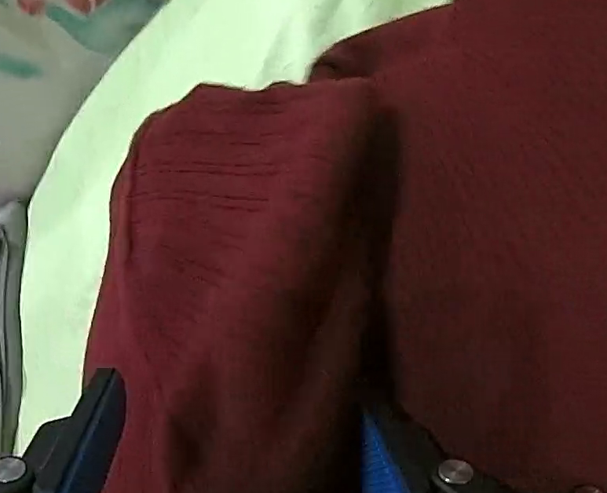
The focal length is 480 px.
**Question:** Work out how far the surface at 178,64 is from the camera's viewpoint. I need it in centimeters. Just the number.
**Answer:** 32.9

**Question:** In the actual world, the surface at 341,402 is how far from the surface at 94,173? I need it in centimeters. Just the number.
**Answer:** 39.1

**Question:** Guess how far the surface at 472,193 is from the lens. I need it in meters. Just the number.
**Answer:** 0.116

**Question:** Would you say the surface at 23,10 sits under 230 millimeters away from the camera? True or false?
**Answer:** false

